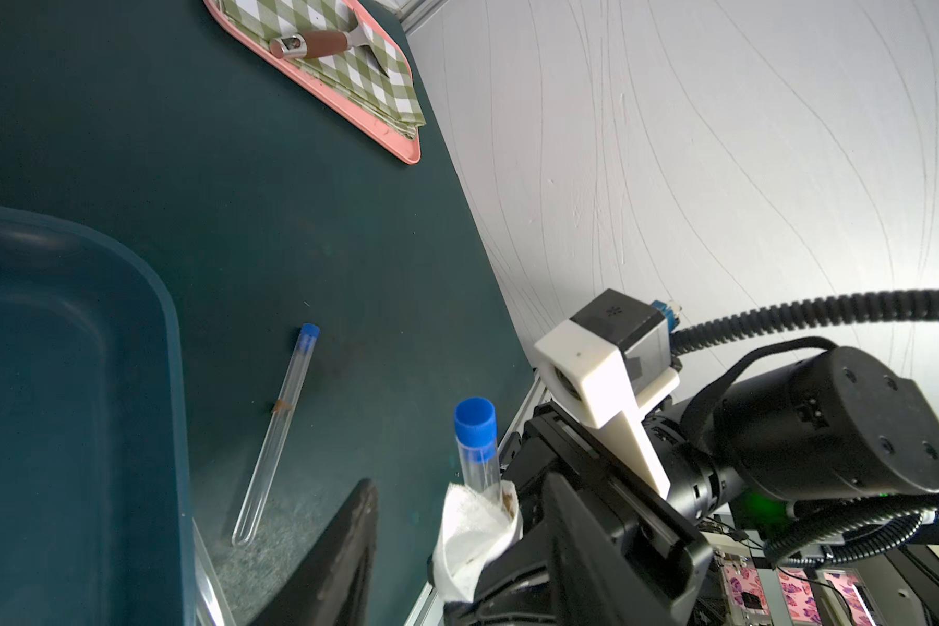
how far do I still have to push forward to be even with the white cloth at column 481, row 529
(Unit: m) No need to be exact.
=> The white cloth at column 481, row 529 is 0.03m ahead.
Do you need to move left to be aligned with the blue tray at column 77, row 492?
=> Yes.
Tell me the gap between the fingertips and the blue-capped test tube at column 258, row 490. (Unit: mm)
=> Estimated at 230mm.
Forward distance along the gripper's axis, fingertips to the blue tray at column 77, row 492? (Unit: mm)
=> It's 59mm.
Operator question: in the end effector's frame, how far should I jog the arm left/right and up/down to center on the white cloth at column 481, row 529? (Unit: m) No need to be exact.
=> Move 0.01m right and 0.06m down.
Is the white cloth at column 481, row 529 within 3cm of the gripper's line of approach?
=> No.
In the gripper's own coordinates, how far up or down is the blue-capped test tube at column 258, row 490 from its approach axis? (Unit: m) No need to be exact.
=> The gripper should go 0.14m down.
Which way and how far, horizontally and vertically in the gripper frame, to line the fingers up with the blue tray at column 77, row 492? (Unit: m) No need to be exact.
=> It's 0.20m left and 0.08m down.
